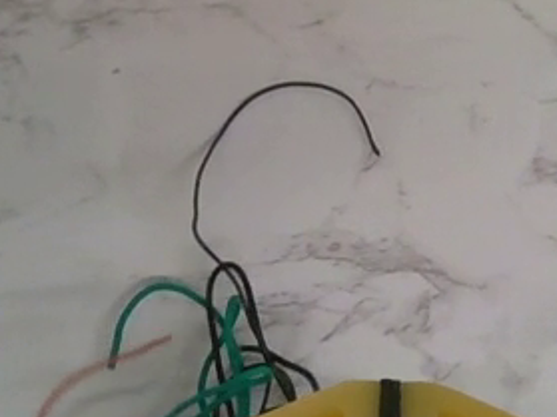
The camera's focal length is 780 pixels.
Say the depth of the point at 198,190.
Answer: 0.343m
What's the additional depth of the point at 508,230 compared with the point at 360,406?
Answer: 0.273m
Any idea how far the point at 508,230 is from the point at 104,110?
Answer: 0.190m
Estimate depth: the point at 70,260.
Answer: 0.330m
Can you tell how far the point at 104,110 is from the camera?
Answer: 0.346m
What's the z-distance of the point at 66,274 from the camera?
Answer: 0.329m
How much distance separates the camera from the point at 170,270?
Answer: 0.334m
